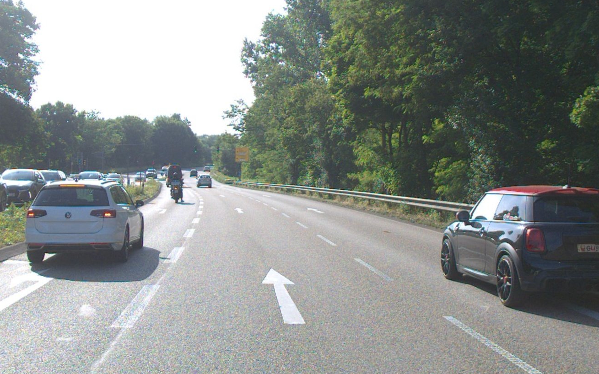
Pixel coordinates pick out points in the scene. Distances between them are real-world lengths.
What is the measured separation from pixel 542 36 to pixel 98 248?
1573 cm

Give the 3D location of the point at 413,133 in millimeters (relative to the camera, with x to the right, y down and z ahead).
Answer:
(5908, -2642, 38836)

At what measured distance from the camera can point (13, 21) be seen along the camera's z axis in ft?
211

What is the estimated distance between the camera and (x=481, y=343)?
23.5 feet

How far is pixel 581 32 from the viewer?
19.9 metres

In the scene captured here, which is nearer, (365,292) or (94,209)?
(365,292)

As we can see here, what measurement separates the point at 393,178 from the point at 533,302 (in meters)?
31.0

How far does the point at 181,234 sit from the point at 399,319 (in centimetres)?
1259

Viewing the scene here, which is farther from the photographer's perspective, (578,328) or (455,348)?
(578,328)

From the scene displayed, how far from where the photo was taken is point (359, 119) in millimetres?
41112

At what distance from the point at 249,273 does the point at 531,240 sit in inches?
190

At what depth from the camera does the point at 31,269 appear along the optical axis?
40.4 feet

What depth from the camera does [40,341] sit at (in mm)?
6949

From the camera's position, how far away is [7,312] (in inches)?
328

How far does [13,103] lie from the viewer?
6078 centimetres

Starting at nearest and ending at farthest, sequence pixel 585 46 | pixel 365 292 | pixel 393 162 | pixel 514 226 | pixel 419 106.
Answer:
1. pixel 514 226
2. pixel 365 292
3. pixel 585 46
4. pixel 419 106
5. pixel 393 162

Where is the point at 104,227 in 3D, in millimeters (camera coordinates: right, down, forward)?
(-3218, 648, 12020)

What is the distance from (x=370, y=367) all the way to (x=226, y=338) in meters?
1.59

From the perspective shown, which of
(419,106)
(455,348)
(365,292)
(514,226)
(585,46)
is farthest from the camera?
(419,106)

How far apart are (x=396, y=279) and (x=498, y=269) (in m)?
2.09

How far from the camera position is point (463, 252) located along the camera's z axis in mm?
10927

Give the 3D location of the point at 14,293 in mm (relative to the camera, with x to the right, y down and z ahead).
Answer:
(-3789, 1356, 9621)

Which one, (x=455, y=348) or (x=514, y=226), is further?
(x=514, y=226)
